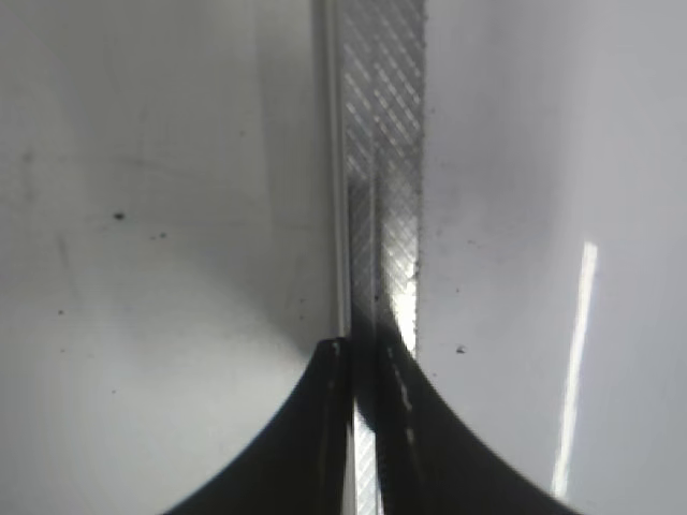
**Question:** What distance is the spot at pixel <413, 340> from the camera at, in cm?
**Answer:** about 11.5 cm

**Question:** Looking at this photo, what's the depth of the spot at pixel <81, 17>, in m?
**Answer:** about 0.089 m

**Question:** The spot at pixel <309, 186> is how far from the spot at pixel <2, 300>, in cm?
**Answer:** about 6.6 cm

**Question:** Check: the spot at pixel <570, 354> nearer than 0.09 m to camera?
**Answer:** no

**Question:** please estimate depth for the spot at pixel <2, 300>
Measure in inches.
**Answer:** about 4.2 in

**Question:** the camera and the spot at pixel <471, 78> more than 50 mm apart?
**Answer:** yes

